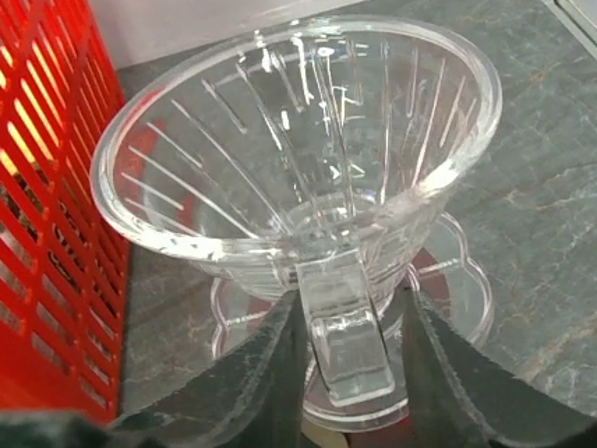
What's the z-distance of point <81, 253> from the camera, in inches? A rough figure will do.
13in
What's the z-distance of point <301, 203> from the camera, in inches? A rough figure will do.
8in
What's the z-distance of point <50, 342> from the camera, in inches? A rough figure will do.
11in
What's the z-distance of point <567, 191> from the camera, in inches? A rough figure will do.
15in
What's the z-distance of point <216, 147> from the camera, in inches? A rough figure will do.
8in
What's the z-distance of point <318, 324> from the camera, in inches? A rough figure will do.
6in
